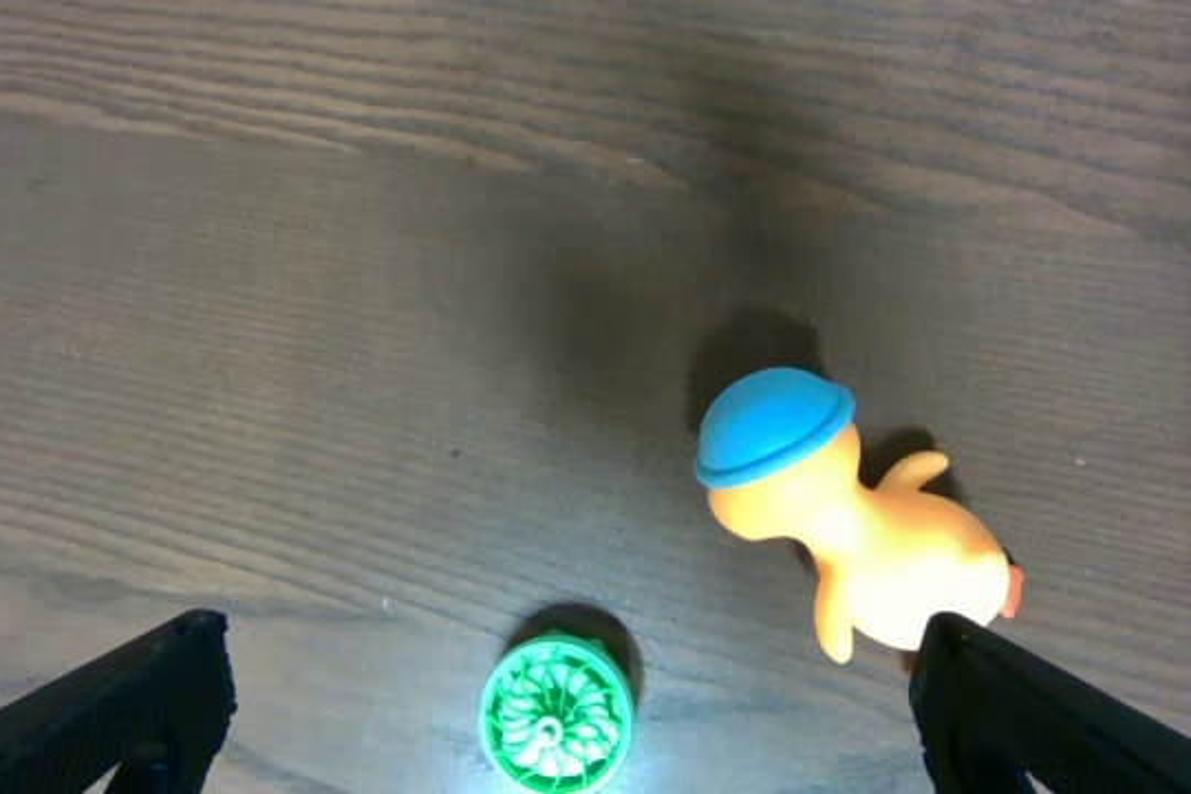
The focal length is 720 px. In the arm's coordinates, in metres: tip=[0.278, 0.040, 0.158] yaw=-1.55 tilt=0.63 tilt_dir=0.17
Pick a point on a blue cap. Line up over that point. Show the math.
Blue cap: pixel (779, 415)
Going straight down, the gripper lands at: (610, 569)
Gap right in the picture: about 0.052 m
Gap up in the picture: about 0.048 m
Picture right, in the arm's axes = (cos(yaw), sin(yaw)) = (cos(-1.55), sin(-1.55)) = (0.021, -1.000)
Picture up, in the arm's axes = (-sin(yaw), cos(yaw)) = (1.000, 0.021)
Move = gap right * picture right + gap up * picture up = 0.052 * (0.021, -1.000) + 0.048 * (1.000, 0.021) = (0.049, -0.051) m
New position = tip + move = (0.278, 0.040) + (0.049, -0.051) = (0.327, -0.011) m
Length of the move = sqrt(0.049^2 + (-0.051)^2) = 0.071 m
Lined up before moving (within 0.02 m)? 0.071 >= 0.02, so no
